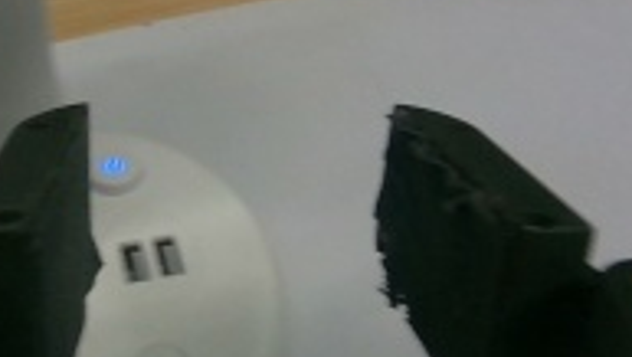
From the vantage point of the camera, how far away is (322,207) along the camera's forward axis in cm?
23.9

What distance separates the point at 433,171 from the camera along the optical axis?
9.4 cm

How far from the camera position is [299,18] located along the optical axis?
0.318 m

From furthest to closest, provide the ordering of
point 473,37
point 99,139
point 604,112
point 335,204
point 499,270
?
point 473,37, point 604,112, point 335,204, point 99,139, point 499,270

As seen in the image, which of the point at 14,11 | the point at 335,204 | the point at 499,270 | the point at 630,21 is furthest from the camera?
the point at 630,21

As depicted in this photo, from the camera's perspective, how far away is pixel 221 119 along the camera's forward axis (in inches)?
10.36

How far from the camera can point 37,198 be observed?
0.075 meters

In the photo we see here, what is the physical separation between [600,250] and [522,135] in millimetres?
53

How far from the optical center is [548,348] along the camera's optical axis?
3.34 inches

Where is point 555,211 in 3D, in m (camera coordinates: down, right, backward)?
(0.003, 0.025, -0.083)

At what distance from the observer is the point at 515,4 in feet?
1.123

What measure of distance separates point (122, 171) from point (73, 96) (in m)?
0.084

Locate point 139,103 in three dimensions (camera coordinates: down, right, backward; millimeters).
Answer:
(-29, -68, -265)

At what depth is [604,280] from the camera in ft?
0.260

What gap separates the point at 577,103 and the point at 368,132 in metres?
0.085

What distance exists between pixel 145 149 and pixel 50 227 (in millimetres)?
131

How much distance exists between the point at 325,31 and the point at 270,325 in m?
0.174

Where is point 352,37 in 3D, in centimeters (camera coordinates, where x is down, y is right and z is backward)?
(-6.0, 1.4, -31.0)

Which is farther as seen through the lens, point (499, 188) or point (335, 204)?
point (335, 204)

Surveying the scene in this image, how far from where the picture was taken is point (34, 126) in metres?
0.095

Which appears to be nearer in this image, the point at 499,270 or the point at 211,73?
the point at 499,270

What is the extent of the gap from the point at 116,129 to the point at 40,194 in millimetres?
183

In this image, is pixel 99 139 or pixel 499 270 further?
pixel 99 139
